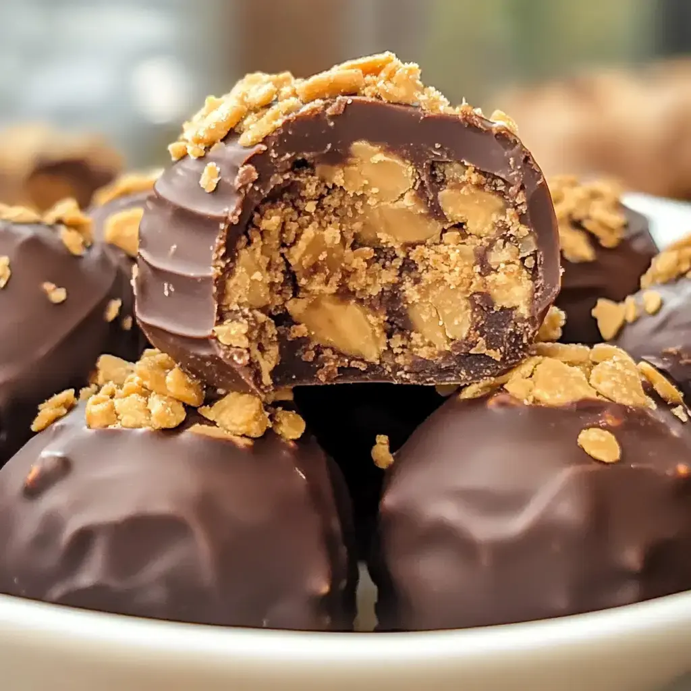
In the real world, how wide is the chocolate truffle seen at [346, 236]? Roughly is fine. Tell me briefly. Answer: 0.04 m wide.
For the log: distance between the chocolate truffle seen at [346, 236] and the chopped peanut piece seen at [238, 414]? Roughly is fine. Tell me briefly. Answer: About 0.02 m.
